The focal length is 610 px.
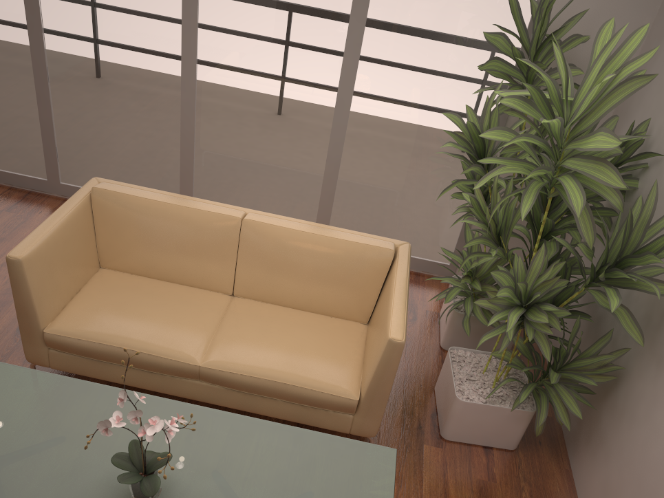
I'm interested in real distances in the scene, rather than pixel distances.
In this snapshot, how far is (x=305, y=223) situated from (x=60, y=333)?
1337mm

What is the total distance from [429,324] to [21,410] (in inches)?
101

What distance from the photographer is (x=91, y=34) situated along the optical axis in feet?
13.1

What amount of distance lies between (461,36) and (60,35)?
2530 mm

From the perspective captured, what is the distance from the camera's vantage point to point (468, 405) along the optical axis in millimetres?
3017

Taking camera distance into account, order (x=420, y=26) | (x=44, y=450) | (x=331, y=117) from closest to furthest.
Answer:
1. (x=44, y=450)
2. (x=420, y=26)
3. (x=331, y=117)

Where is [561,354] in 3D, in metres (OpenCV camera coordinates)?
(1.07, 0.49, 2.81)

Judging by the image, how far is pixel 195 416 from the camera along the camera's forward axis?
2.32 m

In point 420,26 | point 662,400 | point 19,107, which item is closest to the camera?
point 662,400

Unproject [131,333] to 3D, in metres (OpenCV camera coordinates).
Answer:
(-0.96, 0.40, 2.86)

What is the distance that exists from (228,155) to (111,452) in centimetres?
257

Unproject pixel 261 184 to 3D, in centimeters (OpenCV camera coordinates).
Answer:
(-50, -45, 436)

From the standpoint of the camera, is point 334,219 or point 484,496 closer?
point 484,496

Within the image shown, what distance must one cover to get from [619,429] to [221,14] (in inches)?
126

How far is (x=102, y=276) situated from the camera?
128 inches

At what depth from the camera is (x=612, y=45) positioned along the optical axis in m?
2.11

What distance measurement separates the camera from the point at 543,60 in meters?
3.29

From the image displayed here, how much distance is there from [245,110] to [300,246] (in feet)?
4.57

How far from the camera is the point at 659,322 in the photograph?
104 inches

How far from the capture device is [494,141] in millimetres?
3043

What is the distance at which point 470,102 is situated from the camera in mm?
3887

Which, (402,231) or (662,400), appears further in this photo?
(402,231)

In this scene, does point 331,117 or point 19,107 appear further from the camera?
point 19,107
